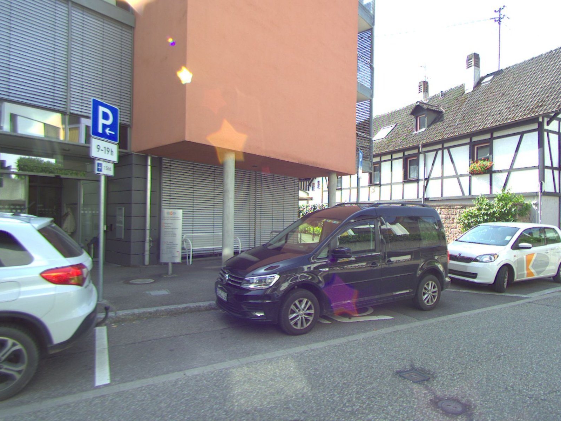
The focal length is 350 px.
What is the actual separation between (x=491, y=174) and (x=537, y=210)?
2.37m

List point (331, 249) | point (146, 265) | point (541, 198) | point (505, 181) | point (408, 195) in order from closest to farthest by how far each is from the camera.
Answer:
point (331, 249), point (146, 265), point (541, 198), point (505, 181), point (408, 195)

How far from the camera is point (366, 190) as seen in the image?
22.1 metres

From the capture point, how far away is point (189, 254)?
32.9ft

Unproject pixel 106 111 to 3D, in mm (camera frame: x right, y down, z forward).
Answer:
(-2984, -1638, 6107)

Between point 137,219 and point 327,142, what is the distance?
6389 millimetres

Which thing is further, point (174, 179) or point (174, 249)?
point (174, 179)

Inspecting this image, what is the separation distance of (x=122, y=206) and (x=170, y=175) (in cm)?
157

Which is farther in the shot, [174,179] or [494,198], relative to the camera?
[494,198]

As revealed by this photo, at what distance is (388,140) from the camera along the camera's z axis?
21.0 metres

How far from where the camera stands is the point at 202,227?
1123 centimetres

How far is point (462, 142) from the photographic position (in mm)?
16030

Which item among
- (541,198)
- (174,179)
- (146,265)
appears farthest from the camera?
(541,198)

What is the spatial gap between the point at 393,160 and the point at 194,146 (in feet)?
47.6

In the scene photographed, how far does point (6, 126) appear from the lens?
767 centimetres

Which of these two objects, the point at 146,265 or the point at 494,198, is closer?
the point at 146,265

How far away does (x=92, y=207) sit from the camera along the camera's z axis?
11360 millimetres

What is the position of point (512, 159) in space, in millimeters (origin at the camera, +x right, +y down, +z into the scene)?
(9619, -2024, 13906)

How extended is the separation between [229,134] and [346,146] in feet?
18.1

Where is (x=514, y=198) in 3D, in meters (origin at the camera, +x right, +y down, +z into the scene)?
(9.32, -0.46, 13.32)

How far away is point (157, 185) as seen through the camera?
397 inches

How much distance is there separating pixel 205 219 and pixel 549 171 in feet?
44.1

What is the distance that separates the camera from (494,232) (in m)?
9.03
